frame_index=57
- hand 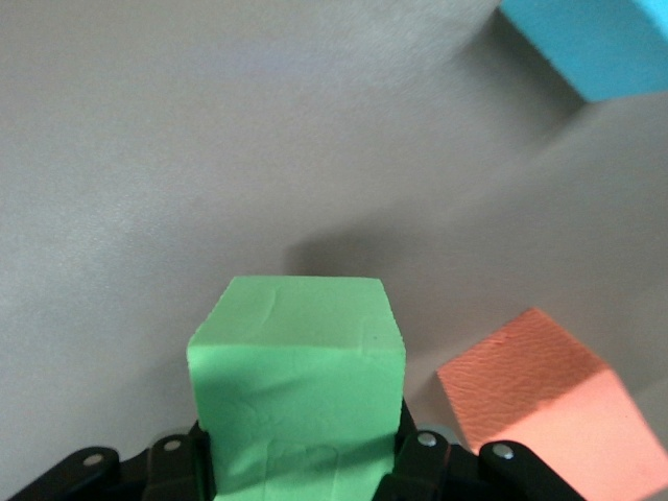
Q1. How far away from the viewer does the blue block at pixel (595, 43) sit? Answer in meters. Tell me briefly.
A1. Close to 0.143 m.

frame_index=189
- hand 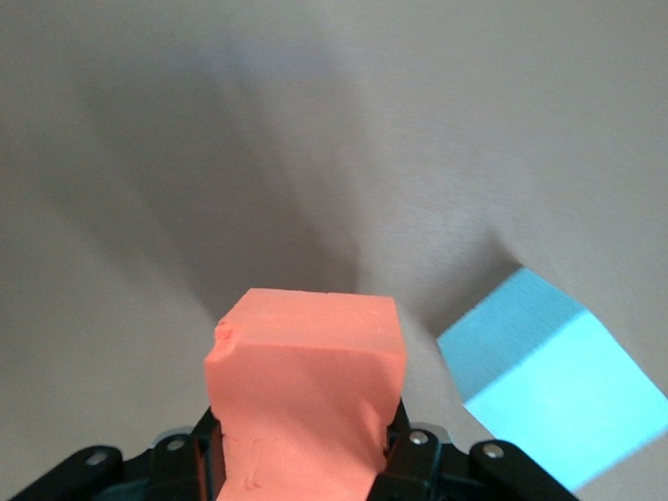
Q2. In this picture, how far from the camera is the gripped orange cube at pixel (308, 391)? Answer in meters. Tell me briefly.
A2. Close to 0.119 m.

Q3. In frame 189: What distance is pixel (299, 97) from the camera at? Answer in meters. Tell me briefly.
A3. It's 0.188 m away.

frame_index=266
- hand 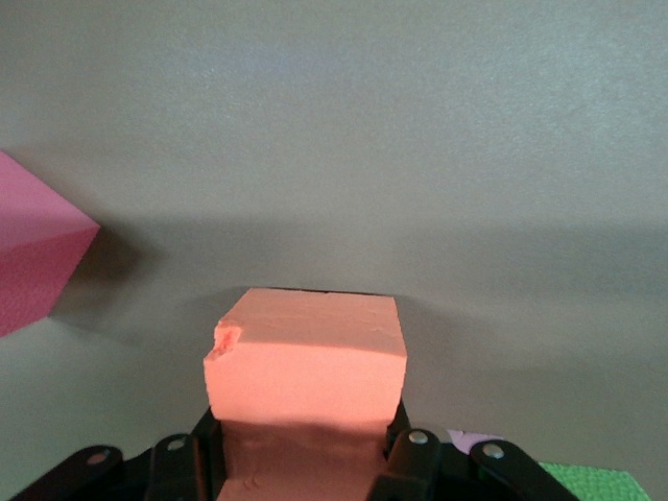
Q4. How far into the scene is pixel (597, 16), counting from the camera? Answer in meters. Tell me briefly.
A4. Depth: 0.156 m.

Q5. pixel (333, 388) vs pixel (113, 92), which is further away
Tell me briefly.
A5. That would be pixel (113, 92).

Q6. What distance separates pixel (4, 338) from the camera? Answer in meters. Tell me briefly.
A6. It's about 0.211 m away.

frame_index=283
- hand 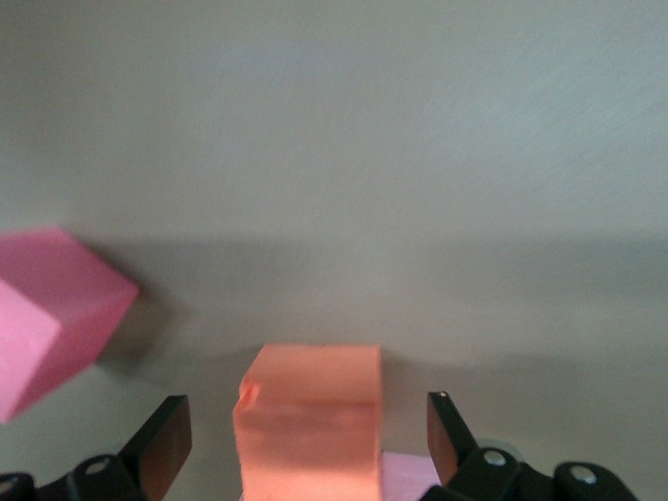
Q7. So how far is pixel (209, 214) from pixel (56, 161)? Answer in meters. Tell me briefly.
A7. It's about 0.092 m.

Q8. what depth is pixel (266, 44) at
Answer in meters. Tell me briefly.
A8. It's about 0.202 m away.

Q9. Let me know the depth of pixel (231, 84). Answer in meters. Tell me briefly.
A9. The depth is 0.207 m.

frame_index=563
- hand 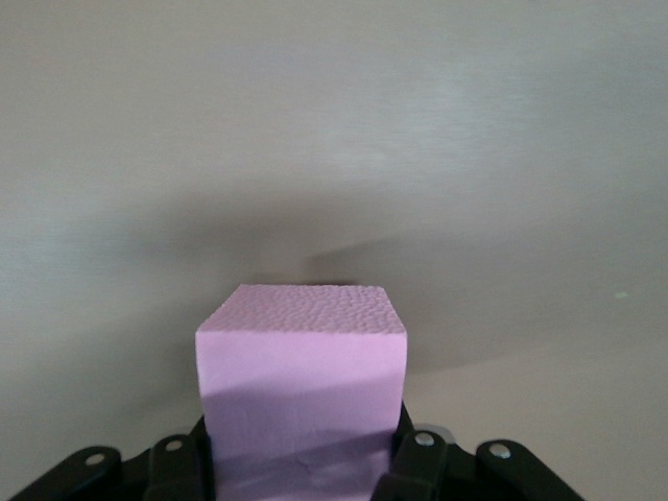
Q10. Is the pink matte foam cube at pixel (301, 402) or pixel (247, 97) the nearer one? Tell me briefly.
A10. It's the pink matte foam cube at pixel (301, 402).

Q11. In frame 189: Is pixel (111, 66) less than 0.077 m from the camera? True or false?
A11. False

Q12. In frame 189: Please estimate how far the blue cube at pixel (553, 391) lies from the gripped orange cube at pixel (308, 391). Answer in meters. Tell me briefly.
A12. About 0.098 m.

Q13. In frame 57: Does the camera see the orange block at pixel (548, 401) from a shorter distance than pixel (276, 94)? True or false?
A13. True

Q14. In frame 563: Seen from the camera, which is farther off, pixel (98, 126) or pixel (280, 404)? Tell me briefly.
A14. Looks like pixel (98, 126).

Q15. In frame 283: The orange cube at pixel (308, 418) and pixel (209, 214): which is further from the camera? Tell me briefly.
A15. Pixel (209, 214) is deeper.

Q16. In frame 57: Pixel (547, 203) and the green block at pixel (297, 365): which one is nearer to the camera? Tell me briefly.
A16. The green block at pixel (297, 365), by the look of it.

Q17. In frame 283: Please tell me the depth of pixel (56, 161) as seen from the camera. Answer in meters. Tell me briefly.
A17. That's 0.224 m.

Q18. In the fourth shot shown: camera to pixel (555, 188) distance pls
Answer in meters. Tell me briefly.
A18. 0.199 m.

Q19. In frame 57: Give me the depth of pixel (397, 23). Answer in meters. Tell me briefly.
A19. Roughly 0.169 m.

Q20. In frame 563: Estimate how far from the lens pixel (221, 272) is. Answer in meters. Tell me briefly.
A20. I'd say 0.200 m.

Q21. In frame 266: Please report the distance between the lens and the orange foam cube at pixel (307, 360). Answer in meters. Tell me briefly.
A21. Approximately 0.117 m.

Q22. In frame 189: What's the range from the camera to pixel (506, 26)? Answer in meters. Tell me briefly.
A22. It's 0.177 m away.

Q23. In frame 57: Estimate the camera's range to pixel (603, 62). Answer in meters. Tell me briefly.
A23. Looks like 0.148 m.

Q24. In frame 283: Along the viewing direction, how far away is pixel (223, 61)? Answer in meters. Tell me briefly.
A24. I'd say 0.206 m.

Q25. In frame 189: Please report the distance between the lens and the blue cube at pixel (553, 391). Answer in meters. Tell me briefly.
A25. The camera is 0.153 m from the blue cube at pixel (553, 391).

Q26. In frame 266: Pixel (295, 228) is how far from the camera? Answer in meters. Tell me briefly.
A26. Depth: 0.184 m.

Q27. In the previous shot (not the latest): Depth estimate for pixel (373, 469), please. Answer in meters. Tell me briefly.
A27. Roughly 0.166 m.

